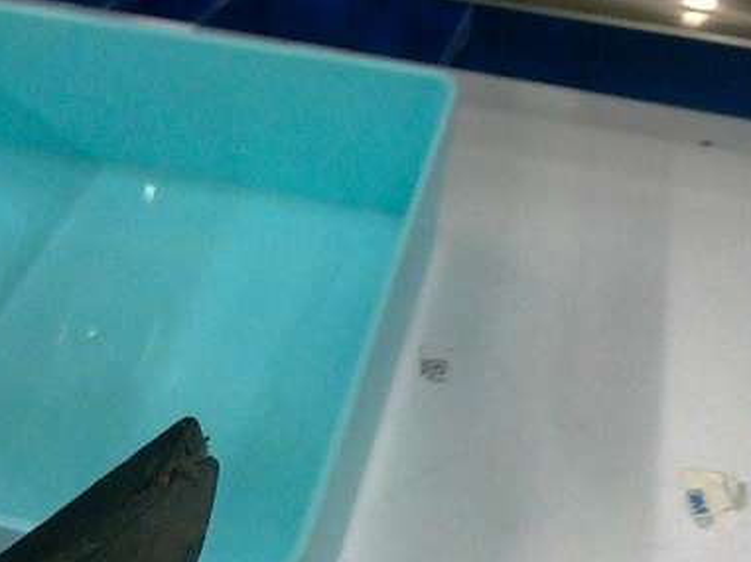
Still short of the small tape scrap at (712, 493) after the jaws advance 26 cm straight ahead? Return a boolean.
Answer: False
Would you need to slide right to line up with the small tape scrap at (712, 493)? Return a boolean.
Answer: True
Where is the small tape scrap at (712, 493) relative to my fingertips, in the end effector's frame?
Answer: Right: 9.7 cm / down: 19.3 cm / forward: 17.8 cm
